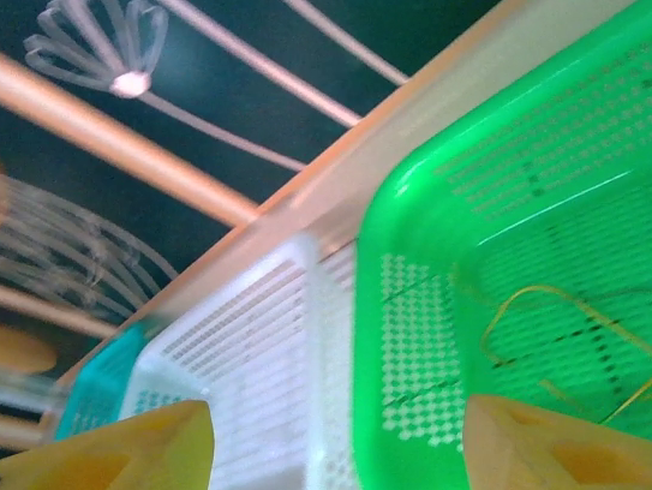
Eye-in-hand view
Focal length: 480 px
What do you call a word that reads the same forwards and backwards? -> It is called a palindrome.
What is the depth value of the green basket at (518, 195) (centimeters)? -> 35.5
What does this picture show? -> It shows a tilted close-up of a gripper near green, white and teal plastic baskets, with pale bars and a whisk-like object against a dark background.
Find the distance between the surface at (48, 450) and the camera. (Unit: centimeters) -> 7.0
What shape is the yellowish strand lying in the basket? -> It is long and thin, with a curved bend.
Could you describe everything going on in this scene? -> Plastic baskets with perforated sides sit in a row, including a bright green one, a white one and a teal one, and a thin yellowish strand lies in the green one. Beyond them is a dark area with pale bars and what looks like a wire whisk. Two yellowish gripper fingers show at the bottom edge, and the view is tilted and a little blurry.
